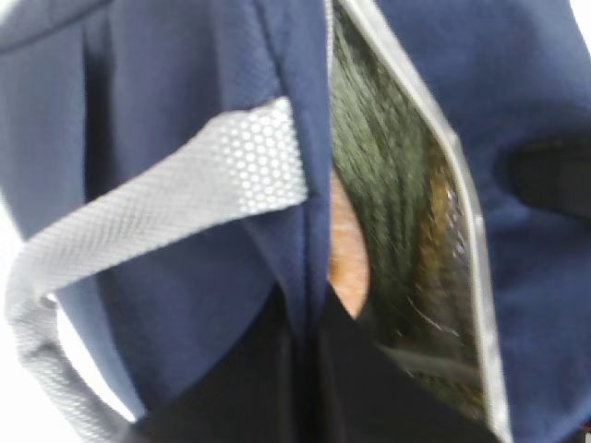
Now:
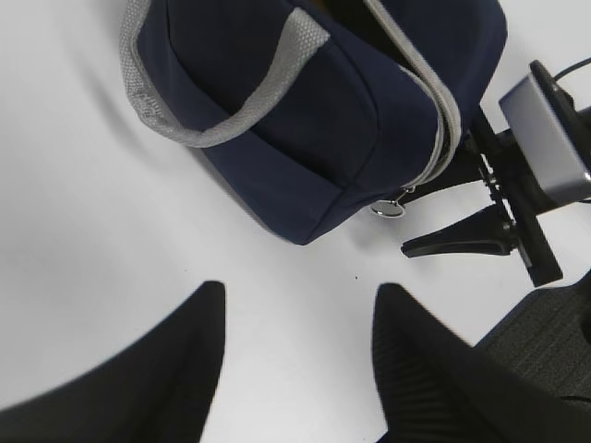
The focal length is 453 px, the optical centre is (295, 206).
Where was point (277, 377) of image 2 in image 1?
out of view
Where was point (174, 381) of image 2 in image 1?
on the gripper
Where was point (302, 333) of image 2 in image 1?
out of view
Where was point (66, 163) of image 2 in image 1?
out of view
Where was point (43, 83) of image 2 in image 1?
out of view
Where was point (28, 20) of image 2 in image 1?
out of view
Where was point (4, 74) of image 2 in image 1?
out of view
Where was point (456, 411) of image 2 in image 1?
on the gripper
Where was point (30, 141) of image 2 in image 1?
out of view
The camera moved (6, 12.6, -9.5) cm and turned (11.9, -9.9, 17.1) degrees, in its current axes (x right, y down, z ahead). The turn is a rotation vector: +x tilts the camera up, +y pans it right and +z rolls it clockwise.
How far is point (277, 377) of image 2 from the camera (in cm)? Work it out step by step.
In image 1: out of view, so can't triangulate
Depth ≈ 31.5 cm
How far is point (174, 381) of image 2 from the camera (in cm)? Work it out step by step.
In image 1: it moves with the camera, so can't triangulate
Depth ≈ 7.4 cm
